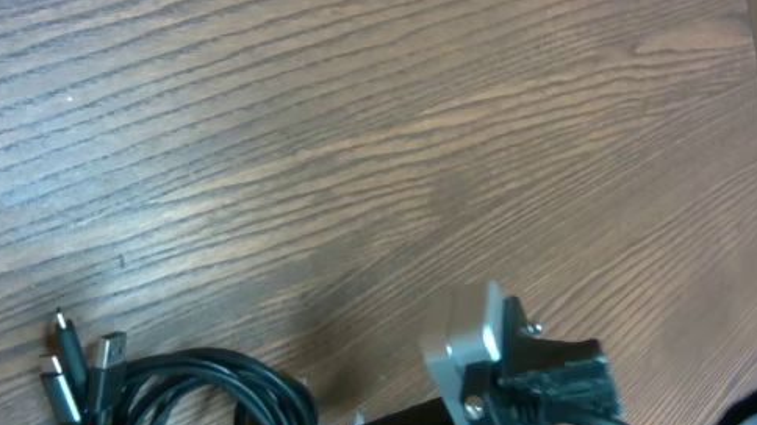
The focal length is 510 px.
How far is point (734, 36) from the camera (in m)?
0.56
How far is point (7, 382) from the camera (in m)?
0.21
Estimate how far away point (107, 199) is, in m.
0.23
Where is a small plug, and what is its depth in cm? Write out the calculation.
Pixel: (52, 378)
Edges: (44, 356), (70, 422)
Span in the image = sqrt((70 - 44)^2 + (422 - 356)^2) = 71 px
Physical span: about 3.0 cm
Distance = focal length * physical span / span in the image = 510 * 3.0 / 71 = 21.5 cm
